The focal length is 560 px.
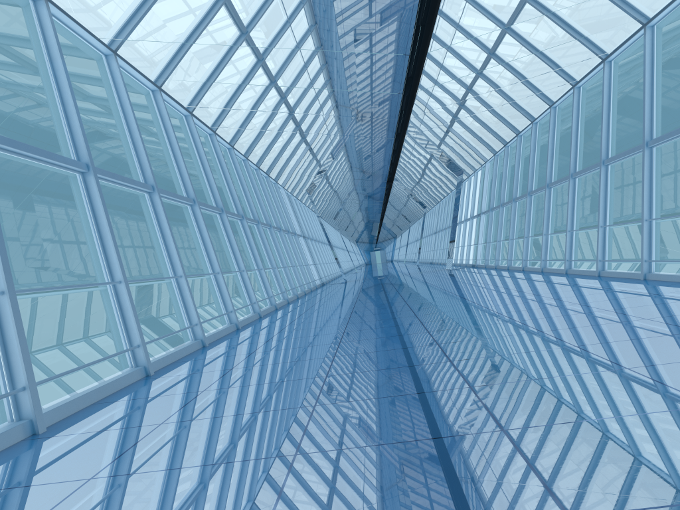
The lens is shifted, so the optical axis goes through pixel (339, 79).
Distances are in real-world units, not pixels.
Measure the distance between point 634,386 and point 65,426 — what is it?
3.71 metres

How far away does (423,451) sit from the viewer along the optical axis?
2.56 metres

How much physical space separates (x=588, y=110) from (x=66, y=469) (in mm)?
34772

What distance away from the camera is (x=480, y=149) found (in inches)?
812

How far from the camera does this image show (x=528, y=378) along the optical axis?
3650 mm

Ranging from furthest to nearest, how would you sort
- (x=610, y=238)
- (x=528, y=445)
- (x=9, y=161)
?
1. (x=9, y=161)
2. (x=610, y=238)
3. (x=528, y=445)

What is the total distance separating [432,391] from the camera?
11.9 feet

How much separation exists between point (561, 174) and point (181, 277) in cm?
2657

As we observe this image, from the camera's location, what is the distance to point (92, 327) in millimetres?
29522

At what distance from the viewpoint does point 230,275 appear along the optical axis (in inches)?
866

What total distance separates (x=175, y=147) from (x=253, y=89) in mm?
1817

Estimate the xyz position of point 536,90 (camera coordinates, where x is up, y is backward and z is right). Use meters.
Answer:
(-0.26, -13.44, 4.69)

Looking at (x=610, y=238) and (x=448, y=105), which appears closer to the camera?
(x=448, y=105)

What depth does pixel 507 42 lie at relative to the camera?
8.88 metres

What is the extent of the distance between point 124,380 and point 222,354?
1.57 meters

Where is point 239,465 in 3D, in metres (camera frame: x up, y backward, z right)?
(-1.83, -2.68, -0.48)

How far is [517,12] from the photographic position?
7645 millimetres

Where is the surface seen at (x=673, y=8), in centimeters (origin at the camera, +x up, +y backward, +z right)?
(126, -1000, 593)

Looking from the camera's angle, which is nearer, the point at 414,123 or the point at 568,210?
the point at 414,123

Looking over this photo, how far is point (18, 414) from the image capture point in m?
3.85

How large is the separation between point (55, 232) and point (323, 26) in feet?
108

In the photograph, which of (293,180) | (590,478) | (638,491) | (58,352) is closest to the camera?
(638,491)
